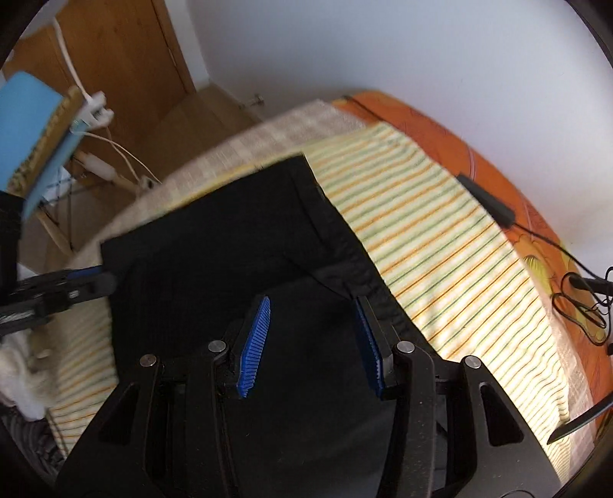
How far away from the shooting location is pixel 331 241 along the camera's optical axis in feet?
0.442

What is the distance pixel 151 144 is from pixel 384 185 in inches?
47.37

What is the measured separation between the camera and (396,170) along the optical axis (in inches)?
5.94

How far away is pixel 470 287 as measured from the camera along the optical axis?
0.106 m

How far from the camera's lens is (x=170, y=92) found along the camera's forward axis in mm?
1019

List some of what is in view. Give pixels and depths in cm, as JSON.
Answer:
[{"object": "orange bedspread", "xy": [440, 130], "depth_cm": 18.7}]

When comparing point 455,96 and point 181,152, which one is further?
point 181,152

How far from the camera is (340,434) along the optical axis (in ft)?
0.284

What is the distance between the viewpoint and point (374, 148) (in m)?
0.164

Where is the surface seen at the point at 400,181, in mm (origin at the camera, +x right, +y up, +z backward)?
(62, 41, -146)

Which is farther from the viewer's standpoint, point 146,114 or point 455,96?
point 146,114

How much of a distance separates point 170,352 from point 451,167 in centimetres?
23.9

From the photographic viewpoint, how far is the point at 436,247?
120 mm

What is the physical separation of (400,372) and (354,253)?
75 millimetres

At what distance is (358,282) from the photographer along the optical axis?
121 mm

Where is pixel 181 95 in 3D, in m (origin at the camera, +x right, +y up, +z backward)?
(-0.773, 0.900, -1.093)

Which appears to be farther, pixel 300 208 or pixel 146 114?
pixel 146 114

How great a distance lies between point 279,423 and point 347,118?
237 mm
